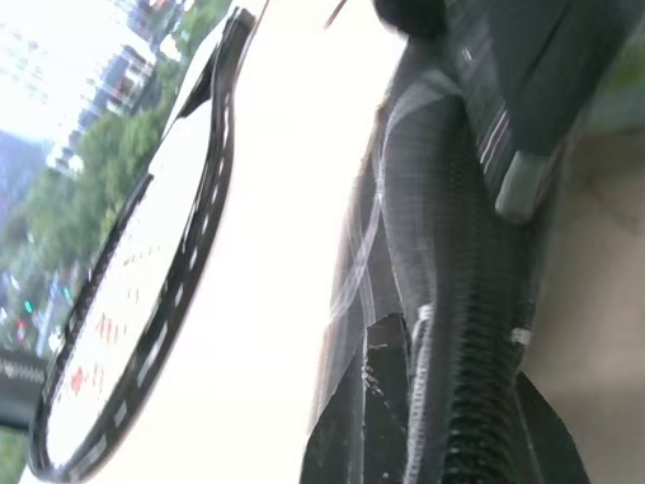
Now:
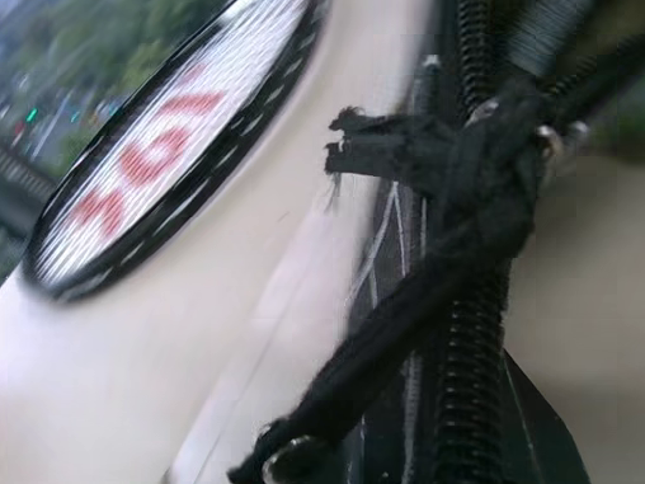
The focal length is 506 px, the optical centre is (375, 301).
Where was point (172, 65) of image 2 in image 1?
[121, 225]
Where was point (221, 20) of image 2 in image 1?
[150, 171]
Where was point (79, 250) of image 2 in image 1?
[77, 425]
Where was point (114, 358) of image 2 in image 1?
out of view
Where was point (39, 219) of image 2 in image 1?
[40, 406]
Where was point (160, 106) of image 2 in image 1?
[117, 265]
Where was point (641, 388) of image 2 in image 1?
[565, 391]
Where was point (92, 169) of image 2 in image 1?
[74, 344]
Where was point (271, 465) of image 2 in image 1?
on the gripper
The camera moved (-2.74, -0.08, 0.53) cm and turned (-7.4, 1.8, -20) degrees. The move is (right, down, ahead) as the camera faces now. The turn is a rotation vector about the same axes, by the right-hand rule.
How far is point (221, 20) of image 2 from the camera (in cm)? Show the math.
In image 1: (150, 171)
Lens distortion: small
With the camera's turn undone = (150, 171) rotated by (7.4, -1.8, 20) degrees = (192, 19)
Parallax in x = 192 - 221 = -29 px
Pixels from centre = 192 - 375 = -183 px
Depth = (focal length * move right - pixels from centre * move ahead) / parallax = (506 * (-2.74) - (-183) * 0.53) / (-29) = (-1386.44 - (-96.99)) / (-29) = -1289.45 / (-29) = 44.5 cm
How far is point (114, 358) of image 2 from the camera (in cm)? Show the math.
In image 1: out of view, so can't triangulate
Depth: about 25.3 cm
